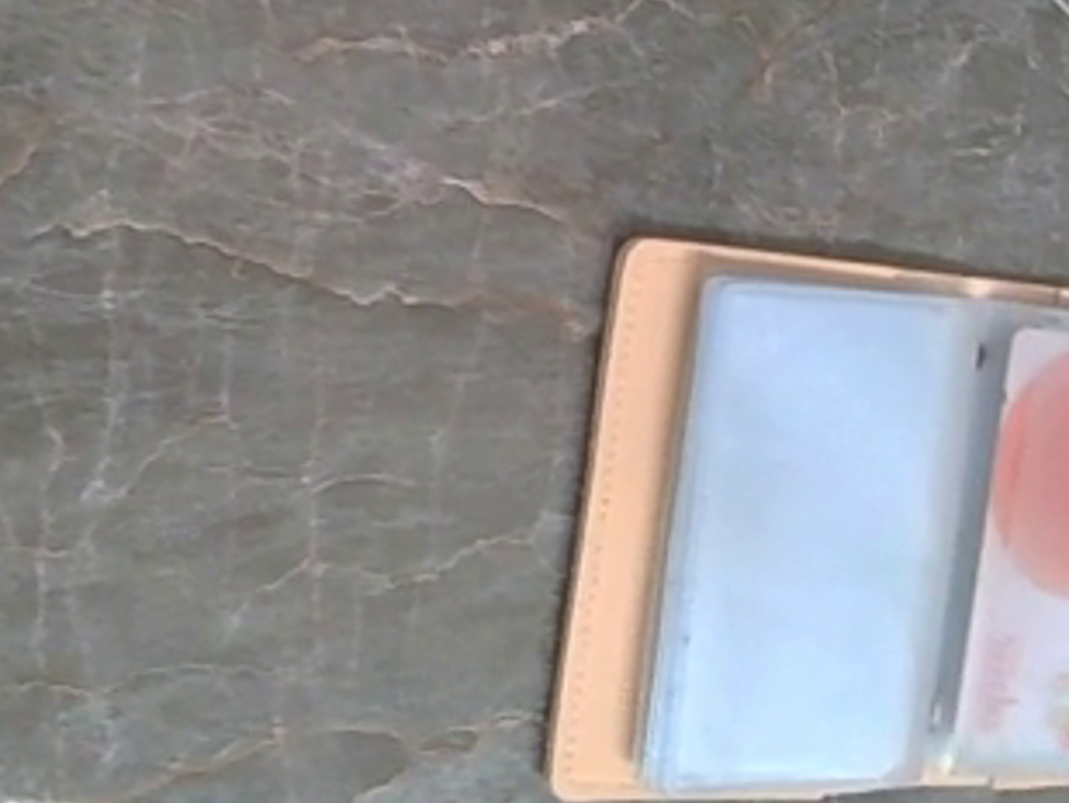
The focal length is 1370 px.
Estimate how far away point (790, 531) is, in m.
0.256
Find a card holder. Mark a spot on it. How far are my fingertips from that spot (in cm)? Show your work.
Where the fingertips would meet: at (422, 714), depth ≈ 9.4 cm
Card holder: at (717, 676), depth ≈ 25.2 cm
Forward = object depth − fingertip depth = 25.2 − 9.4 = 15.8 cm
Right of the fingertips ≈ 5.7 cm
Down from the fingertips ≈ 5.2 cm
Straight-line distance = √(forward² + right² + down²) = √(15.8² + 5.7² + 5.2²) = 17.6 cm
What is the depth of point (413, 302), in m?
0.238
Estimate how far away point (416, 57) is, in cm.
23.5
